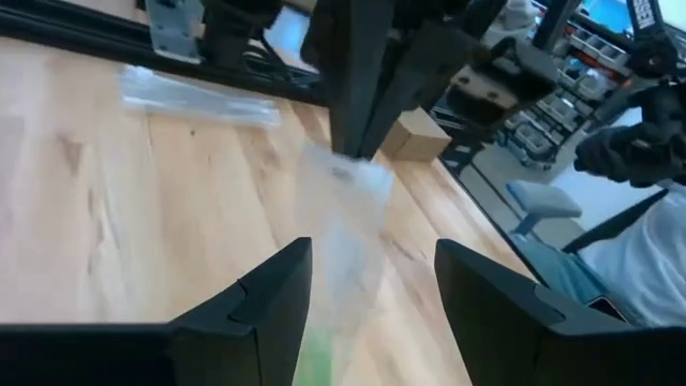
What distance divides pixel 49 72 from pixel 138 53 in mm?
91

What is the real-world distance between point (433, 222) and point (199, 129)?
30.3cm

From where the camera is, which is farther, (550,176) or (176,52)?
(550,176)

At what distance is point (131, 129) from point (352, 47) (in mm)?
271

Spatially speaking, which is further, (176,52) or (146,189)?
(176,52)

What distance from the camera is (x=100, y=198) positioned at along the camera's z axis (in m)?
0.257

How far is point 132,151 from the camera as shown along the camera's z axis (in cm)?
30.4

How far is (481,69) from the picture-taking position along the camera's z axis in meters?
0.187

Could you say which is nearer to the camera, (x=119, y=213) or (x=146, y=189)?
(x=119, y=213)

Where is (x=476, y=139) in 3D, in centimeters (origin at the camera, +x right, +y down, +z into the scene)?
(29.6, -12.8, 78.7)

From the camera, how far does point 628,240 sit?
0.593m

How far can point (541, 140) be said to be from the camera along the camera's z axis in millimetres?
3474

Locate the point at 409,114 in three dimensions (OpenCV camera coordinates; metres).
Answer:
(0.103, -0.133, 0.560)

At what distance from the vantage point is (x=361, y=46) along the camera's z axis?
0.468 feet

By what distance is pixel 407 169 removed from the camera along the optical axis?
0.530 meters

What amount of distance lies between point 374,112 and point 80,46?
37.9cm

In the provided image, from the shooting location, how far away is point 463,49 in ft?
0.534

